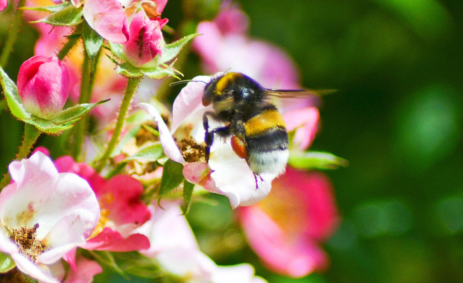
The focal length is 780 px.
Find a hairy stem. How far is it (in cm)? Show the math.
Position in the image: (119, 122)
Edge pixels: (100, 171), (136, 78)
Size in pixels = sqrt((136 - 100)^2 + (171 - 78)^2) = 100 px
True size: about 1.5 cm
Depth = focal length * true size / size in pixels = 780 * 1.5 / 100 = 11.7 cm
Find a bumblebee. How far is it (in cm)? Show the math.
Position in the image: (247, 122)
Edge pixels: (217, 77), (282, 172)
Size in pixels = sqrt((282 - 217)^2 + (172 - 77)^2) = 115 px
True size: about 1.8 cm
Depth = focal length * true size / size in pixels = 780 * 1.8 / 115 = 12.2 cm
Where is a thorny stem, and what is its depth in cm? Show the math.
Position in the image: (83, 99)
Edge pixels: (76, 159), (87, 54)
Size in pixels = sqrt((87 - 76)^2 + (159 - 54)^2) = 106 px
True size: about 1.6 cm
Depth = focal length * true size / size in pixels = 780 * 1.6 / 106 = 11.8 cm
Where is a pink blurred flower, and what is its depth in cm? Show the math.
Position in the image: (112, 209)
Edge pixels: (70, 157), (133, 250)
Size in pixels = sqrt((133 - 70)^2 + (250 - 157)^2) = 112 px
True size: about 1.7 cm
Depth = focal length * true size / size in pixels = 780 * 1.7 / 112 = 11.8 cm
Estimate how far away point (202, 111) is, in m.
0.128
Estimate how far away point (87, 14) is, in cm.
10.6
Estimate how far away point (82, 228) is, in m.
0.100
